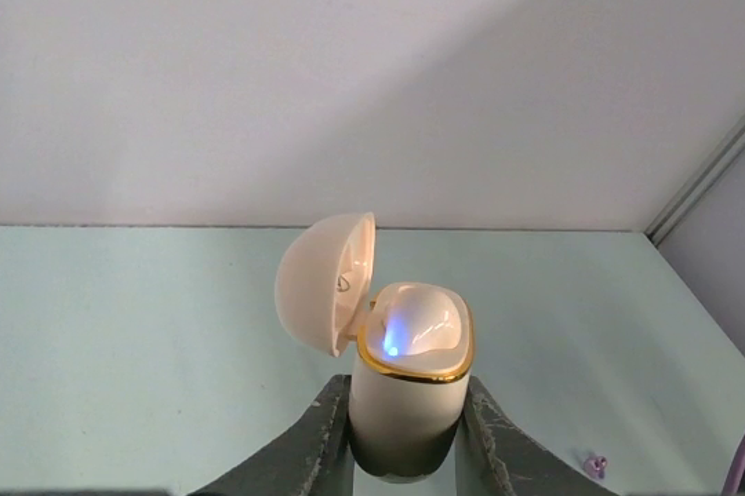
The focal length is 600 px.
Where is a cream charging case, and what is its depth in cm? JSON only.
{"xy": [410, 328], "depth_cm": 11.0}
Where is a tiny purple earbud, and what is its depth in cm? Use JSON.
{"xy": [596, 462], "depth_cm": 63.3}
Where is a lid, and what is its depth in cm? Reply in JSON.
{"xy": [324, 269], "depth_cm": 10.7}
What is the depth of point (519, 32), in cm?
61.9
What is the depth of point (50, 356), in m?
0.487
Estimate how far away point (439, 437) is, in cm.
11.3
